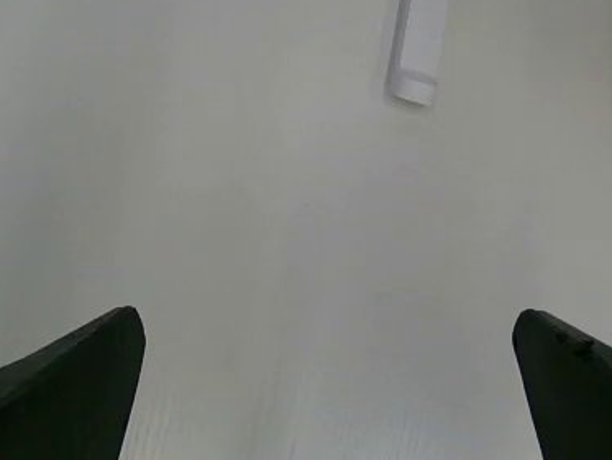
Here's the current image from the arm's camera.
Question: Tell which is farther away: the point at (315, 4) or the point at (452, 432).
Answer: The point at (315, 4) is more distant.

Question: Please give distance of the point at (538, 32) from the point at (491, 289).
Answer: Roughly 210 mm in a straight line.

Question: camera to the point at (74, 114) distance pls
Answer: Looks like 432 mm.

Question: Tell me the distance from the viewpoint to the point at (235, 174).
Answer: The point at (235, 174) sits about 430 mm away.

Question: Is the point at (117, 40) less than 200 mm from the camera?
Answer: no

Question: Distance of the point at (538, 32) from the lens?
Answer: 486 mm from the camera.

